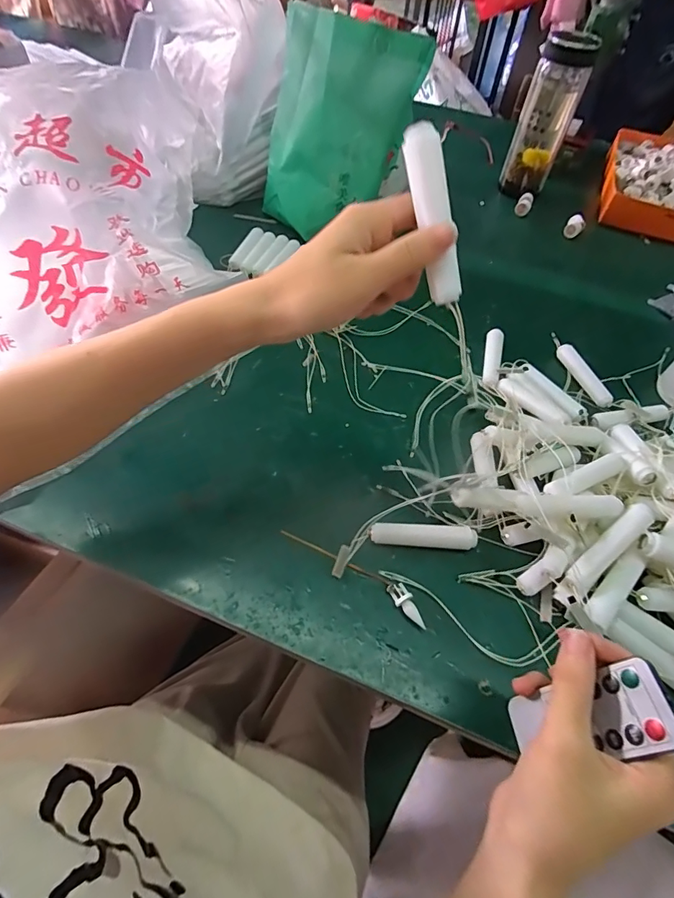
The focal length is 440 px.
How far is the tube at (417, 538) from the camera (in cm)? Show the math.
Edges: (369, 532), (478, 539)
Physical size: about 9.4 cm
Apparent size = sqrt((478 - 369)^2 + (539 - 532)^2) = 109 px
Distance = focal length * physical size / apparent size = 440 * 9.4 / 109 = 37.9 cm
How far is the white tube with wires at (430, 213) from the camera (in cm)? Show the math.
Edges: (417, 122), (446, 305)
Physical size: about 10.1 cm
Apparent size = sqrt((446 - 417)^2 + (305 - 122)^2) = 185 px
Distance = focal length * physical size / apparent size = 440 * 10.1 / 185 = 24.0 cm
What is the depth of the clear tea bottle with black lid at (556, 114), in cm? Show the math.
Edges: (577, 30), (516, 198)
Physical size: about 28.8 cm
Apparent size = sqrt((577 - 516)^2 + (198 - 30)^2) = 179 px
Distance = focal length * physical size / apparent size = 440 * 28.8 / 179 = 70.8 cm
